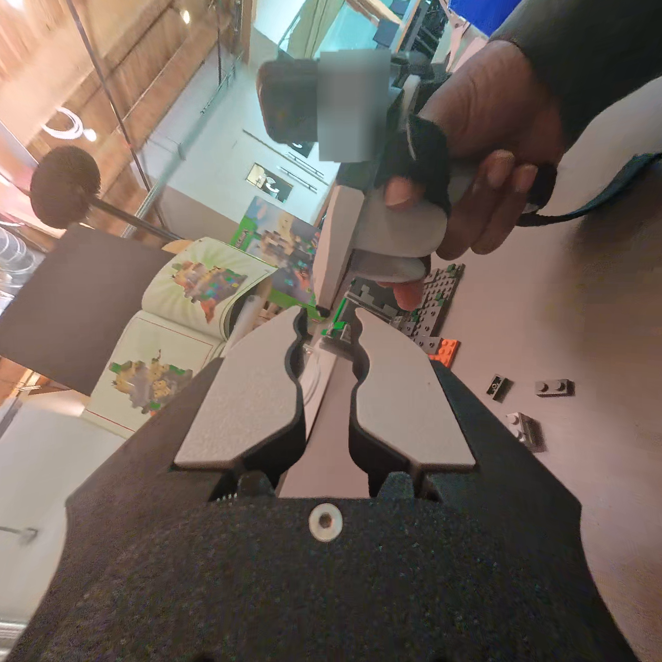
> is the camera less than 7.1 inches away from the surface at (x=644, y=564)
yes
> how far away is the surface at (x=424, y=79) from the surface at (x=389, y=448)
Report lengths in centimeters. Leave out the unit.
21.5
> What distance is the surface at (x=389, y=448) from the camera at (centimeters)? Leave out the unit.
6.6
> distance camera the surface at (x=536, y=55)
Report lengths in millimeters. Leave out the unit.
135
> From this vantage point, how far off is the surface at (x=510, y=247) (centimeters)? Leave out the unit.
22.8
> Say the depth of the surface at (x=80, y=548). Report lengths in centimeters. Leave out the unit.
4.8
